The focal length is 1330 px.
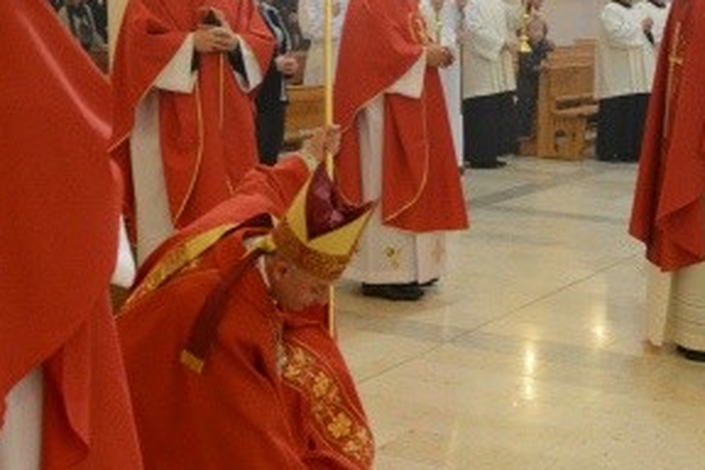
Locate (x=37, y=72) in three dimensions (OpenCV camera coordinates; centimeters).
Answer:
(-52, -27, 228)

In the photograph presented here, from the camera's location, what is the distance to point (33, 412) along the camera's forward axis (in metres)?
2.38

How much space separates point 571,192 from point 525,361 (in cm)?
536

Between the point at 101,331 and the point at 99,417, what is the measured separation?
0.16 m

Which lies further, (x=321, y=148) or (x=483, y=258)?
(x=483, y=258)

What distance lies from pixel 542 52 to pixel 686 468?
9966mm

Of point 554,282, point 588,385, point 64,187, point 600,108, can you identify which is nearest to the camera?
point 64,187

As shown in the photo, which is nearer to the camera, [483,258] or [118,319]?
[118,319]

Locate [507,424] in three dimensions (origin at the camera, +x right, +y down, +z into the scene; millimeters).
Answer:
(571, 696, 4835)

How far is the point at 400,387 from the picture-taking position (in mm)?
5334

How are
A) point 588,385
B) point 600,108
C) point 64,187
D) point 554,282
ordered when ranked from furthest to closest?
point 600,108 → point 554,282 → point 588,385 → point 64,187

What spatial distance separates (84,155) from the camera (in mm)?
2336

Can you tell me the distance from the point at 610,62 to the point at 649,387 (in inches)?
319

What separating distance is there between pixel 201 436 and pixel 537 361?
7.68 feet

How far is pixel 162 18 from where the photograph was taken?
6212 millimetres

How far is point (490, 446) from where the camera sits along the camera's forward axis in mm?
4598

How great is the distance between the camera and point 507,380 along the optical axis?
213 inches

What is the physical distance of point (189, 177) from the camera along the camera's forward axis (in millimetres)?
6267

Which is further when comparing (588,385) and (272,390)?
(588,385)

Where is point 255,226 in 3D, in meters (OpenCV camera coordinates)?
(-0.27, -0.02, 3.85)

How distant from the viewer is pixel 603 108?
13.1 meters

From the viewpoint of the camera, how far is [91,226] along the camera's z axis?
7.73ft

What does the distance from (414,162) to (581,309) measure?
1134 millimetres
